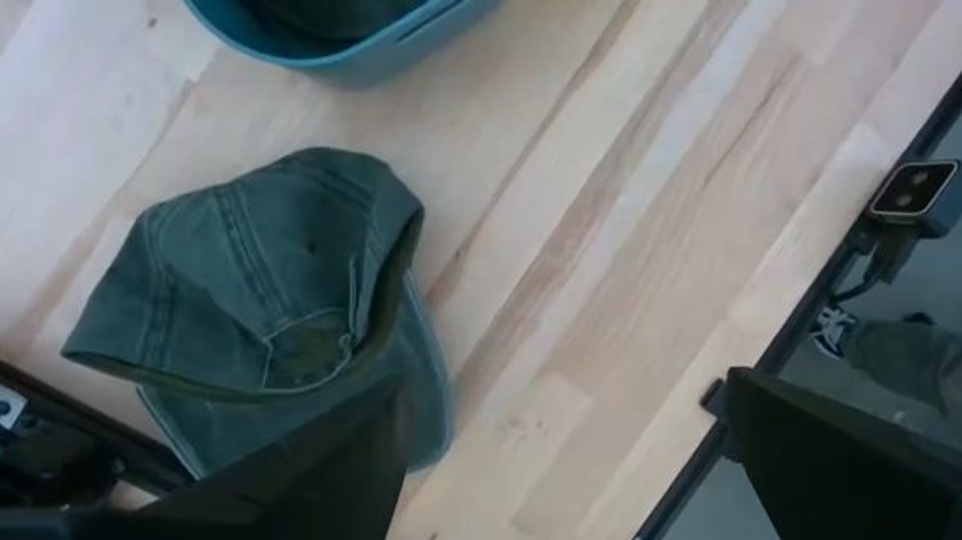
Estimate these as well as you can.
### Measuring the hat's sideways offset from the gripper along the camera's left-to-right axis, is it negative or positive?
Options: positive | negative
negative

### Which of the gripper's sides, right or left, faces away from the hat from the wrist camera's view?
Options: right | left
right

